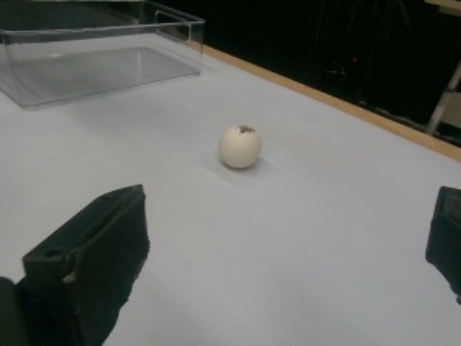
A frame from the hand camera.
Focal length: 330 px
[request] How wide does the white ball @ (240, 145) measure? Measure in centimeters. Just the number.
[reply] 3.7
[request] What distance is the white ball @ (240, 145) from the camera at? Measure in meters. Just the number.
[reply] 0.292
